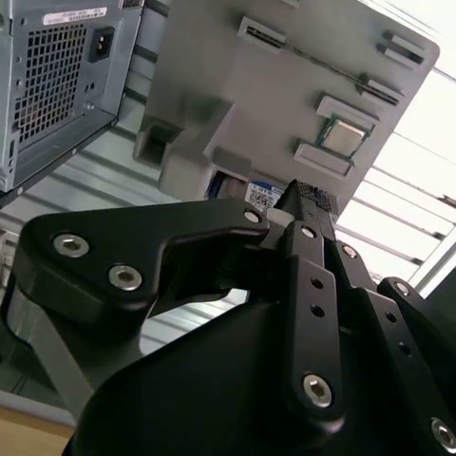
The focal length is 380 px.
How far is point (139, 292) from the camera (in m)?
0.073
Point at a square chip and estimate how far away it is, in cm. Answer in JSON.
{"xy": [343, 138], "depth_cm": 34.4}
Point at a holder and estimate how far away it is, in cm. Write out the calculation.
Position in the image: (263, 85)
Opposite edges: (150, 88), (404, 113)
Size in pixels = √((404 - 150)² + (113 - 88)²) = 255 px
Physical size ≈ 23.1 cm
Depth = focal length × physical size / size in pixels = 380 × 23.1 / 255 = 34.4 cm
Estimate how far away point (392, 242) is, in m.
0.424
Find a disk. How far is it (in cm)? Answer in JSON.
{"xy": [263, 195], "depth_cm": 34.0}
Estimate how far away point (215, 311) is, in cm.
48.9
